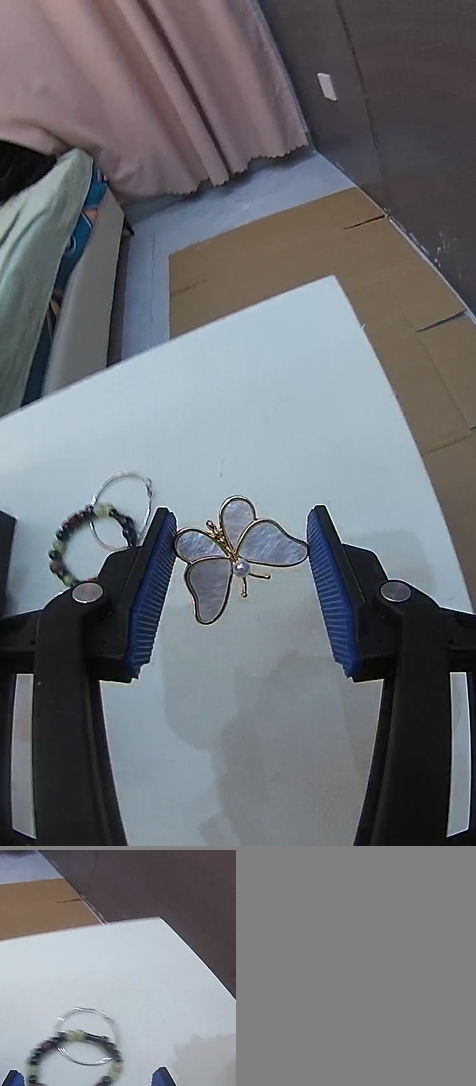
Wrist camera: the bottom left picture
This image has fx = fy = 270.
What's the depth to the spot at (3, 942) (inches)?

10.1 inches.

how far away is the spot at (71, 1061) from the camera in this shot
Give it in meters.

0.187 meters.

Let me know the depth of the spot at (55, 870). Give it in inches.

56.3 inches.

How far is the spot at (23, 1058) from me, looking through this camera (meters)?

0.177 meters.

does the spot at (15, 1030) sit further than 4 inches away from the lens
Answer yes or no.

Yes.

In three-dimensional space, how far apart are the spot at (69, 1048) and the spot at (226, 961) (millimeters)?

594 millimeters.

